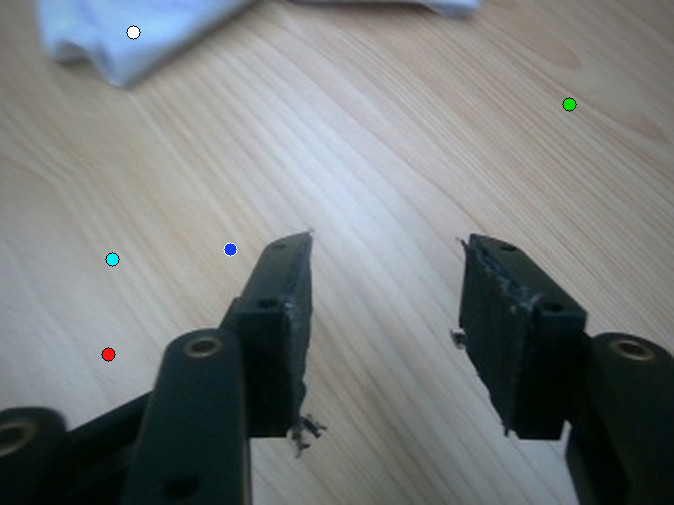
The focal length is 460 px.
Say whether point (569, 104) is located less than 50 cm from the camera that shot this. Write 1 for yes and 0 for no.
1
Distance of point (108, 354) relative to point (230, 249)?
Estimated: 5.3 cm.
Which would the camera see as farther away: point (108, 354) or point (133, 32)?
Point (133, 32) is deeper.
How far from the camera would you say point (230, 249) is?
I'd estimate 16.6 cm.
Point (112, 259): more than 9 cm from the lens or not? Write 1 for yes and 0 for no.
1
